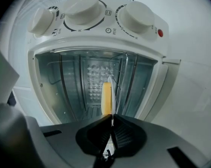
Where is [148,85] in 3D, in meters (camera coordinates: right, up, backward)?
(0.089, -0.002, -0.098)

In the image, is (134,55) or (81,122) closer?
(81,122)

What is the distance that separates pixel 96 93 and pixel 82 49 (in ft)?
0.949

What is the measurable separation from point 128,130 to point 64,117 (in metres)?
0.191

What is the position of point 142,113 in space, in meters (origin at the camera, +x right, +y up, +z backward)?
(0.089, -0.073, -0.114)

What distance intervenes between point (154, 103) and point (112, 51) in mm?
138

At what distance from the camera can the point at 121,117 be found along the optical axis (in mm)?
82

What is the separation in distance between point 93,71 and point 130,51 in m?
0.255

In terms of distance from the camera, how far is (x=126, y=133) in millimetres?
59

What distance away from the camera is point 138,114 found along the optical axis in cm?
12.2

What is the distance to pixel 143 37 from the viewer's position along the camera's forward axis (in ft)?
0.174

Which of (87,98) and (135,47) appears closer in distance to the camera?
(135,47)

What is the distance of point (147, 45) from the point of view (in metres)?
0.059

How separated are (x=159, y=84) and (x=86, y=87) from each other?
339 mm

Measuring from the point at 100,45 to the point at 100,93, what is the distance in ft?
1.035

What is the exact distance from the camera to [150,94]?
0.319ft

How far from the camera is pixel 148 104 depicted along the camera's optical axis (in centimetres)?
10.2

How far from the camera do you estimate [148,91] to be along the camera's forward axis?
3.89 inches

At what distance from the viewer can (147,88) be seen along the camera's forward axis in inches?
4.07

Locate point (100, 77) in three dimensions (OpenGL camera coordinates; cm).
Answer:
(-2.8, 3.6, -32.1)

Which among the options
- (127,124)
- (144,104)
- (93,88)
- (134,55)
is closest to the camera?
(127,124)

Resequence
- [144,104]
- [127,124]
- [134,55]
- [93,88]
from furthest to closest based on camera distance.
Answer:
[93,88] > [144,104] > [134,55] > [127,124]
